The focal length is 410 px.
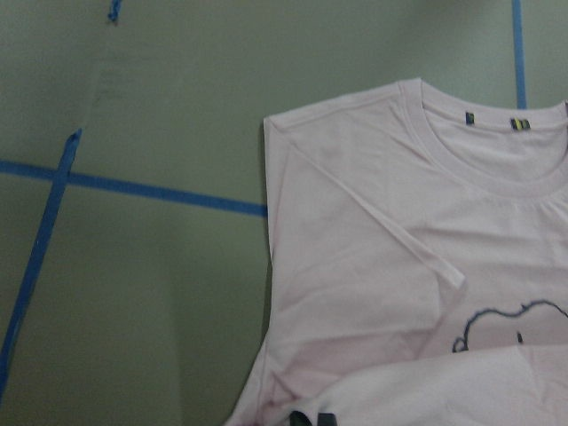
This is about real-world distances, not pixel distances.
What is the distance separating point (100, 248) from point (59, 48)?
182 millimetres

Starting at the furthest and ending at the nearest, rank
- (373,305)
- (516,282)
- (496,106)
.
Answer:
(496,106), (516,282), (373,305)

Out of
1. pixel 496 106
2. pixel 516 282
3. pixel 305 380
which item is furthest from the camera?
pixel 496 106

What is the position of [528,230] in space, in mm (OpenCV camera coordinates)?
(219, 13, 370)

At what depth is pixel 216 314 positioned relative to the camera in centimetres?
31.3

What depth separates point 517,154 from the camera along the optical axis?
0.392 metres

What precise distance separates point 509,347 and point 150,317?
0.284m

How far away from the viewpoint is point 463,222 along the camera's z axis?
0.361 metres

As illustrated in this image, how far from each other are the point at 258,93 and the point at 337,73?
0.260 ft

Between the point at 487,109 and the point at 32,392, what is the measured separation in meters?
0.450

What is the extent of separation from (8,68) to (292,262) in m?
0.287

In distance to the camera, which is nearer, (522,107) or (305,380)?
(305,380)

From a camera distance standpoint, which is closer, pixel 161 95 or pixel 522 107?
pixel 161 95

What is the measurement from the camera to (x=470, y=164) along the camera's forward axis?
1.251ft

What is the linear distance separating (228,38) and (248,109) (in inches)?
2.93

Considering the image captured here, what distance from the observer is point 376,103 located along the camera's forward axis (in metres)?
0.385

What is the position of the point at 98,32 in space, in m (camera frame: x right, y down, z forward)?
(-0.165, -0.162, 0.364)

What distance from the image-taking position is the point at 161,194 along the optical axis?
33.3 cm

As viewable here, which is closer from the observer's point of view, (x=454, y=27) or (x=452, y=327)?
(x=452, y=327)

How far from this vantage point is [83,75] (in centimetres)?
35.1

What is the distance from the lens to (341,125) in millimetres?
373

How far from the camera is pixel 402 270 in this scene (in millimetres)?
339

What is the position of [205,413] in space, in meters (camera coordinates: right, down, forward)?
(-0.056, 0.140, 0.293)
